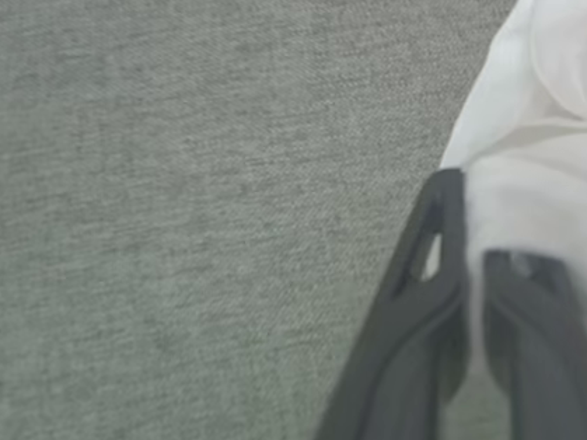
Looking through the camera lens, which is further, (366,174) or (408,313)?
(366,174)

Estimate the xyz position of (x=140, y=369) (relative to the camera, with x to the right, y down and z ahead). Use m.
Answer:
(-0.028, 0.029, 0.153)

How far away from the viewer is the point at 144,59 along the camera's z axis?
0.560 ft

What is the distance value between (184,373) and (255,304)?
1.8 cm

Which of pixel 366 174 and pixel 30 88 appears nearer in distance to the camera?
pixel 366 174

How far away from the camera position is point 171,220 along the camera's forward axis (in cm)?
15.9

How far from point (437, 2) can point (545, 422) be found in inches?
4.77

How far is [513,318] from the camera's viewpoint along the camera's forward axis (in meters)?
0.074

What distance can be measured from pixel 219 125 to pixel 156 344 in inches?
1.86

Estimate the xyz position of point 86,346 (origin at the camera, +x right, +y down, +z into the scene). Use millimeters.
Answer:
(-39, 24, 156)

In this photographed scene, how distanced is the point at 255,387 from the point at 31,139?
0.074 meters

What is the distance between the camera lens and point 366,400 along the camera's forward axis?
0.229ft

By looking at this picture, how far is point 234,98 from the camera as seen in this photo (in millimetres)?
164

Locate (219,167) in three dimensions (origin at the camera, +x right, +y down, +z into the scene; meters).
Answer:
(-0.015, -0.012, 0.160)

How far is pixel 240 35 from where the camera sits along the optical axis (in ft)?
0.552

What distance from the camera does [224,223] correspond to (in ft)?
0.513

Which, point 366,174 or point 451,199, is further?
point 366,174

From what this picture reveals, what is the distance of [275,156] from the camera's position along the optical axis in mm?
158

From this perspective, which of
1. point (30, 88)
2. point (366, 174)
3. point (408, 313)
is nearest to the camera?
point (408, 313)

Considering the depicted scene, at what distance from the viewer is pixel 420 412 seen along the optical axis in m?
0.068

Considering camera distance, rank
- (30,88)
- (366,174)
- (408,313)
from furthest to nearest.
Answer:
(30,88) > (366,174) > (408,313)

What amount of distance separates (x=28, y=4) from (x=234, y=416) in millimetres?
108

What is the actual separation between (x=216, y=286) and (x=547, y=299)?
90mm
